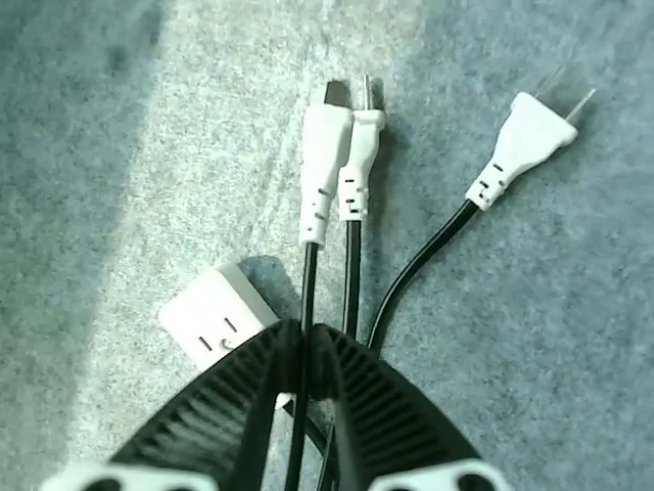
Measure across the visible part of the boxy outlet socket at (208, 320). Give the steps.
Physical size: about 3.4 cm
Opposite edges: (178, 344), (253, 286)
Apparent size = sqrt((253 - 178)^2 + (344 - 286)^2) = 95 px
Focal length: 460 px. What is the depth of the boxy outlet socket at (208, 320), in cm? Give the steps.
Distance = focal length * physical size / apparent size = 460 * 3.4 / 95 = 16.5 cm
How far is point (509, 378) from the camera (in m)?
0.173
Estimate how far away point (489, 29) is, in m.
0.169
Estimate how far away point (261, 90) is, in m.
0.188
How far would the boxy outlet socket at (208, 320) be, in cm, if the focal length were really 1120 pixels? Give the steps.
Distance = focal length * physical size / apparent size = 1120 * 3.4 / 95 = 40.1 cm
